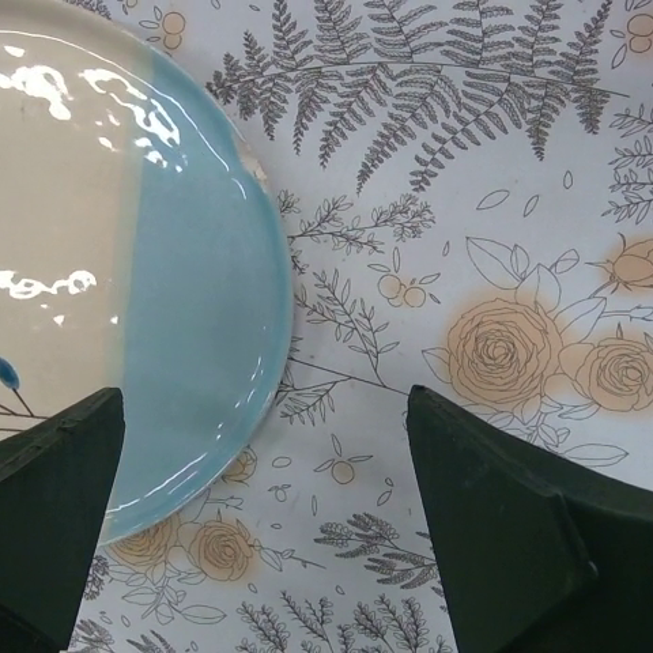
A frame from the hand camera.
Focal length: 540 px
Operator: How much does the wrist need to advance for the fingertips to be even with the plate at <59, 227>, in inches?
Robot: About 4.0 inches
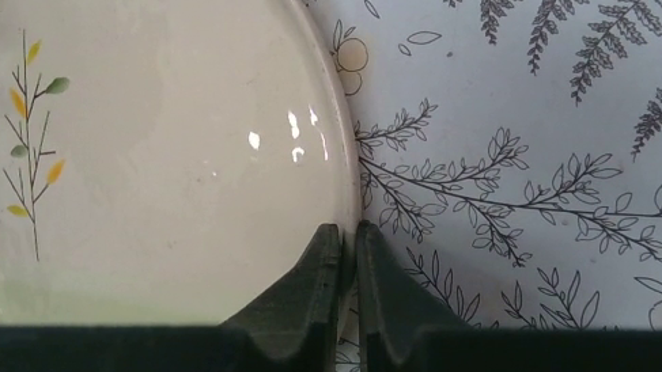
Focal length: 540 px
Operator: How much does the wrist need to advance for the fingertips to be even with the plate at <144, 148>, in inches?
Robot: About 1.6 inches
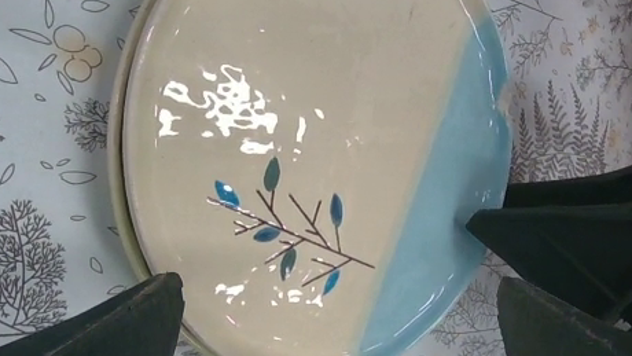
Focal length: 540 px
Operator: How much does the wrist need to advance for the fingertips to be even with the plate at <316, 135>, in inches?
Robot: About 3.5 inches
